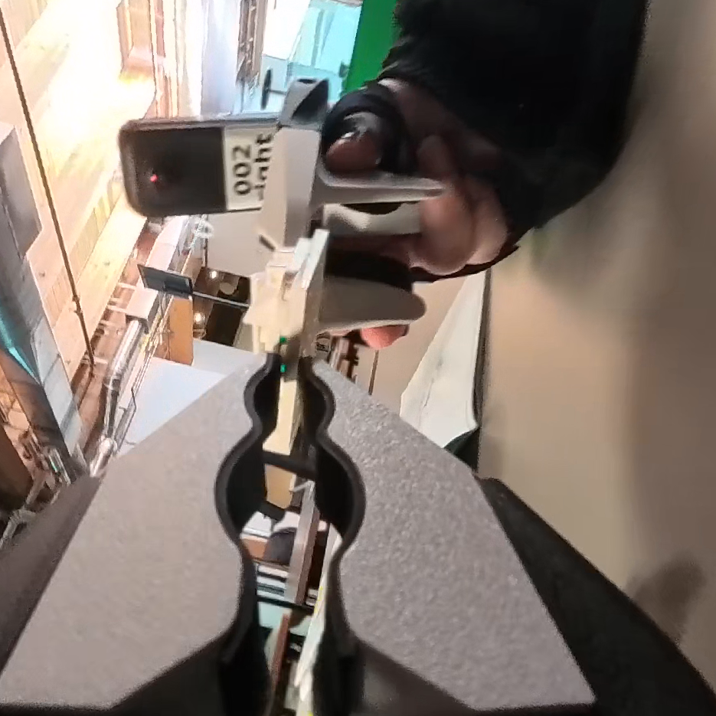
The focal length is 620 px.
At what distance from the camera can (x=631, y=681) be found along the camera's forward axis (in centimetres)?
6.7

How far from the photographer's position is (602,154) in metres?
0.234

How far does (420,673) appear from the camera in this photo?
0.213 feet

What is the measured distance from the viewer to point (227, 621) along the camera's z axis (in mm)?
68

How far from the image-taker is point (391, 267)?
259mm

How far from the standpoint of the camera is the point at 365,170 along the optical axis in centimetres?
23.2

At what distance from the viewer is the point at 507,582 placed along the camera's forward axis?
7.8cm

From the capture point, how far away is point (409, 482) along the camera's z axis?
95mm
